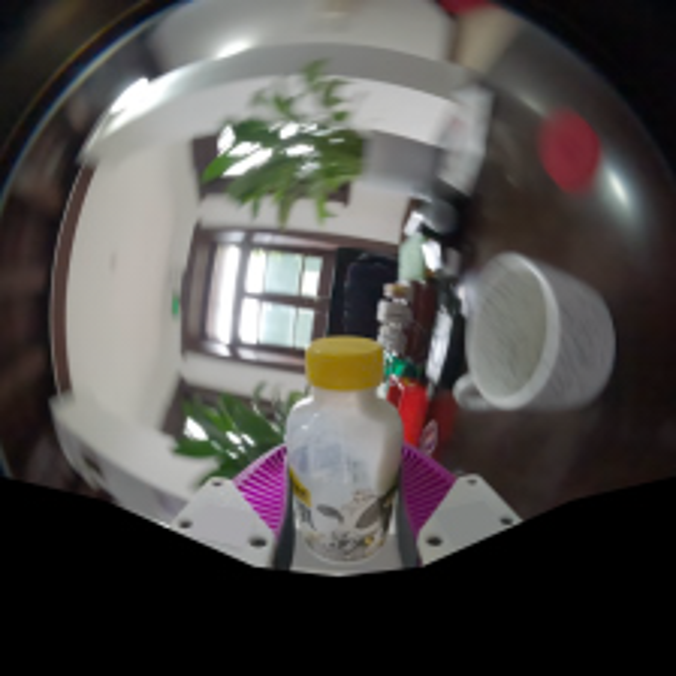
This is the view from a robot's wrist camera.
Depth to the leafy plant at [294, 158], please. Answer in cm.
It's 49.5 centimetres away.
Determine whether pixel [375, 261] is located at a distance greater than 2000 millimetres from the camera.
No.
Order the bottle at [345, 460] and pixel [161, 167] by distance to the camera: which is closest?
The bottle at [345, 460] is nearer the lens.
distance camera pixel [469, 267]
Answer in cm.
I'd estimate 33.5 centimetres.
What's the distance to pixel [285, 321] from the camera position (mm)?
Roughly 3590 millimetres.
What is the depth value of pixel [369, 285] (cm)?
It's 94.4 centimetres away.
